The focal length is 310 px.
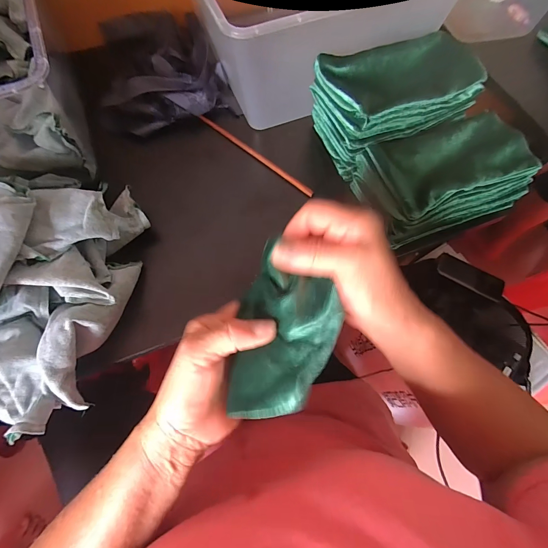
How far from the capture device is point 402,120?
13.57 inches

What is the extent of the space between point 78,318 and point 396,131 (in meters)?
0.386

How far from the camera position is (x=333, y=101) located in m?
0.338

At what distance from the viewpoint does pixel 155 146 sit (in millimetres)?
410

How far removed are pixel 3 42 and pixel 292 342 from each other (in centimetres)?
45.0

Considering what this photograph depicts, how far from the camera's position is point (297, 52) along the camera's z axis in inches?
14.90

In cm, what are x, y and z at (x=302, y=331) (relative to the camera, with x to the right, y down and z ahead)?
(2.1, 4.3, 22.9)

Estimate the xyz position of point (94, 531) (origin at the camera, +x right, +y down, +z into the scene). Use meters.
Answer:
(-0.128, 0.184, 0.221)

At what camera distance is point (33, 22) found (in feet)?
0.894

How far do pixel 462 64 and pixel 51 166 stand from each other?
18.71 inches

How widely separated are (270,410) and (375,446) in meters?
0.204

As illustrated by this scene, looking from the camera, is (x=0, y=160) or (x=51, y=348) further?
(x=0, y=160)

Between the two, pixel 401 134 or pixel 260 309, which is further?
pixel 401 134

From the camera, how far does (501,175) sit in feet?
1.069

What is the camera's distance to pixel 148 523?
0.233m

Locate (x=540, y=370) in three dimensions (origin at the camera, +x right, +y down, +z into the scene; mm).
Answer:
(495, 180, 573)

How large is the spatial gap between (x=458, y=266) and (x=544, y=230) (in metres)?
0.982

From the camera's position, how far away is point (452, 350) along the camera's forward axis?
25.1 centimetres

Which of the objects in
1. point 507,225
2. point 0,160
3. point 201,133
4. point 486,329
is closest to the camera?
point 0,160

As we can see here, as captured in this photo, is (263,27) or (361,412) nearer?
(263,27)

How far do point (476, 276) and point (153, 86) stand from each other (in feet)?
2.093

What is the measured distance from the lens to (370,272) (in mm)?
221

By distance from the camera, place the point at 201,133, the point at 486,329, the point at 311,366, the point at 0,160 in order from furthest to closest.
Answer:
the point at 486,329
the point at 201,133
the point at 0,160
the point at 311,366
